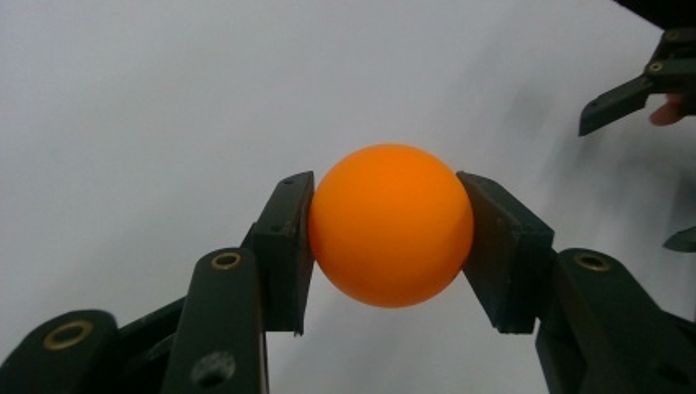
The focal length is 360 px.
Q1. Is the surface at (560, 258) at less than 12 cm from the camera? Return a boolean.
A1. true

Q2. If I drew a straight line from the ball at (391, 225) to the surface at (560, 258), how long would it be in centimetres?
A2. Best guess: 3.4 cm.

Q3. Give an estimate of the distance between the surface at (535, 115) and the surface at (424, 373). Use centimetres.
A3. I'd say 20.0 cm.

Q4. Based on this photo, what's the distance between the surface at (71, 229) and the surface at (109, 197) in centimetres?
A4. Straight line: 2.2 cm.

Q5. From the camera, how far is the ball at (391, 225) in centimetres?
A5. Estimated at 7.9 cm.

Q6. What's the spatial distance between the surface at (650, 151) and the surface at (414, 58) in centimetres?
A6. Roughly 19.9 cm.

Q7. Along the viewing direction, how far away is the surface at (535, 115) in centimetres?
A7. 26.5 cm, roughly.

Q8. For the surface at (650, 151) and the surface at (109, 197), whose distance to the camera is larger?
A8. The surface at (650, 151) is further.

